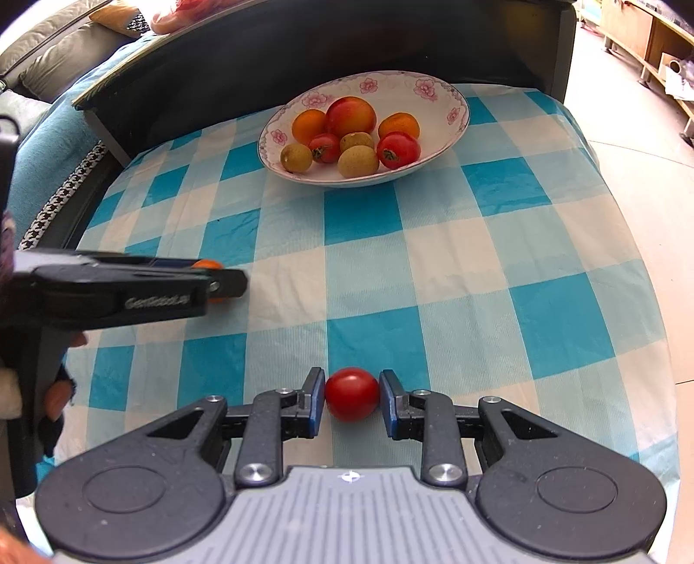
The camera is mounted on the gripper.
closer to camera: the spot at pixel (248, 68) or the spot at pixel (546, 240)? the spot at pixel (546, 240)
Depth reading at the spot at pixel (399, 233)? 214 mm
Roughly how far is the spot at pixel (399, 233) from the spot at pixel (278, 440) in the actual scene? 171 mm
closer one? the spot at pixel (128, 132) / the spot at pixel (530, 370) the spot at pixel (530, 370)
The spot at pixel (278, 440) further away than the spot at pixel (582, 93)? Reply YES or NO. NO
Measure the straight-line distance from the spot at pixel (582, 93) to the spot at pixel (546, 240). 1019 mm
